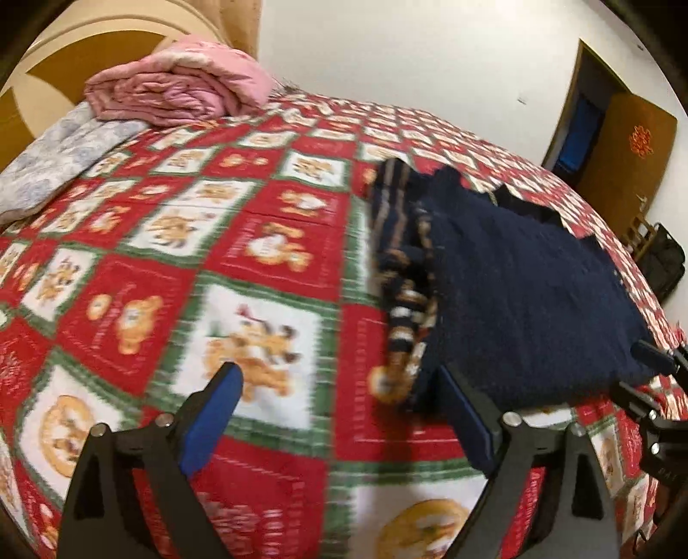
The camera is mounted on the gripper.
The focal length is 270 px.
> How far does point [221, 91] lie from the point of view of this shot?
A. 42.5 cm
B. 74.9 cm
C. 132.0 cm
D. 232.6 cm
A.
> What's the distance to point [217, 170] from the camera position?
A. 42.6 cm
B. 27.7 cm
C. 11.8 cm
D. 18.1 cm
B.
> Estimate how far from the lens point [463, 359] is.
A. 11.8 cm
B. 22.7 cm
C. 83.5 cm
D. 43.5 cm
A.
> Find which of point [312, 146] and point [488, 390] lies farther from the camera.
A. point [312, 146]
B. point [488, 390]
A.
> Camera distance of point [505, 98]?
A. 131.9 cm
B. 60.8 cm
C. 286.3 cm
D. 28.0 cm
A.
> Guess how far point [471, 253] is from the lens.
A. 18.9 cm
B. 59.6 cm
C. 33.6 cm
A.
